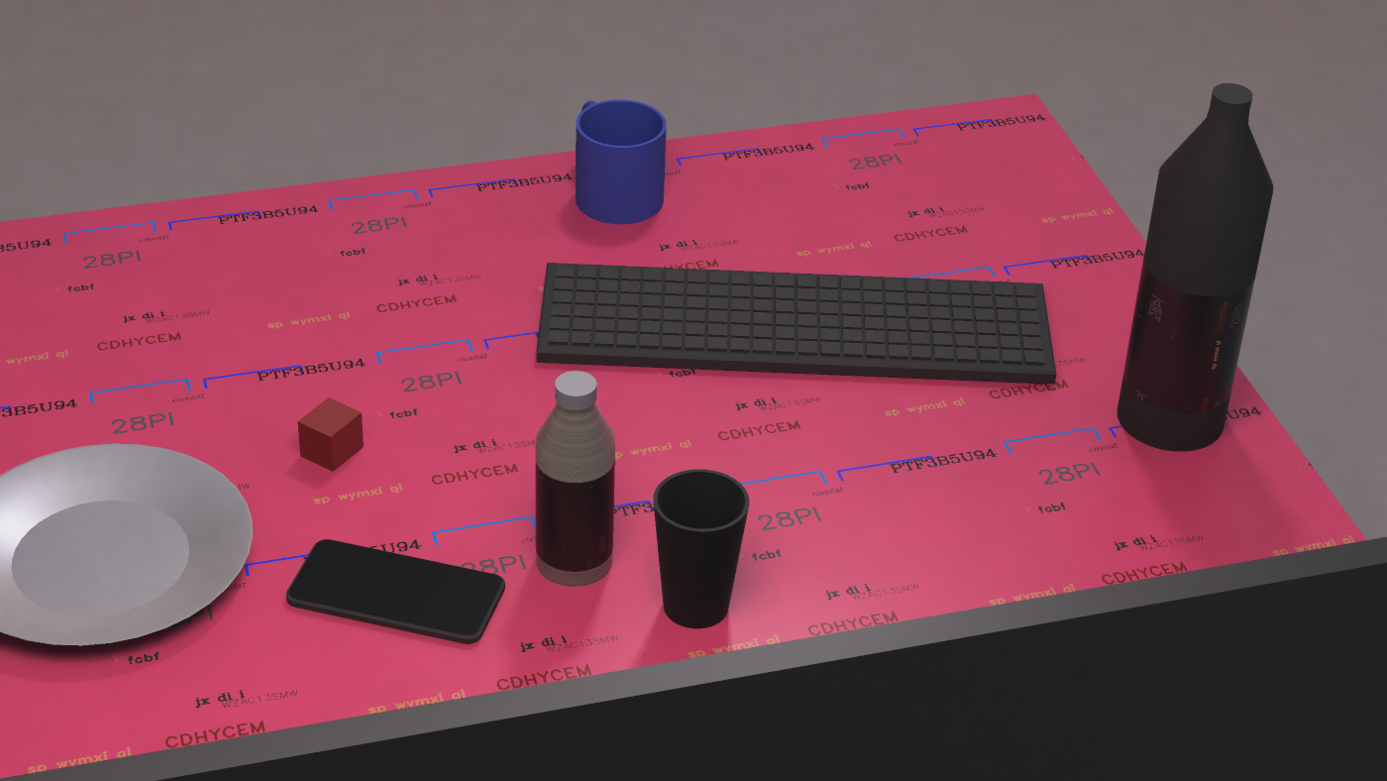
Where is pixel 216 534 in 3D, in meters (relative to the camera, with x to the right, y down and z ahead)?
(-0.361, 0.109, 1.932)

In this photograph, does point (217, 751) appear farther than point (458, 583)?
No

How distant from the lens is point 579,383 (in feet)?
6.027

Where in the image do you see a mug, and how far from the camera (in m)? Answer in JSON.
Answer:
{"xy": [619, 161], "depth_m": 2.260}

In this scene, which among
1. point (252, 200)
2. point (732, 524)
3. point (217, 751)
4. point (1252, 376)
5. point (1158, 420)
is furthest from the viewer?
point (1252, 376)

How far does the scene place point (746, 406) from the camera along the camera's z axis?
209.8cm

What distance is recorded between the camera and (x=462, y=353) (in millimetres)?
2142

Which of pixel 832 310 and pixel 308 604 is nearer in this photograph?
pixel 308 604

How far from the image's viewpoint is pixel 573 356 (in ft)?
6.981

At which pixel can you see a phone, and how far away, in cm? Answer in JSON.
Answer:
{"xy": [396, 591], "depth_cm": 189.5}

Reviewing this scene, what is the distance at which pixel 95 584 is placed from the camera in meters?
1.895

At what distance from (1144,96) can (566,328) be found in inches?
93.40

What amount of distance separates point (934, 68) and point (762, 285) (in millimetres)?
2225

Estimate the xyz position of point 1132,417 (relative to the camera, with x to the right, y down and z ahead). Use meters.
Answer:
(0.357, 0.022, 2.076)

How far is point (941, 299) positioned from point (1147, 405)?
0.743 feet

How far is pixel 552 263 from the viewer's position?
2226 millimetres

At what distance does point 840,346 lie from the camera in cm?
214.5

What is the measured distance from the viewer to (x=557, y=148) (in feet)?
13.501

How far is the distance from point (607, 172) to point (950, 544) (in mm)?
512
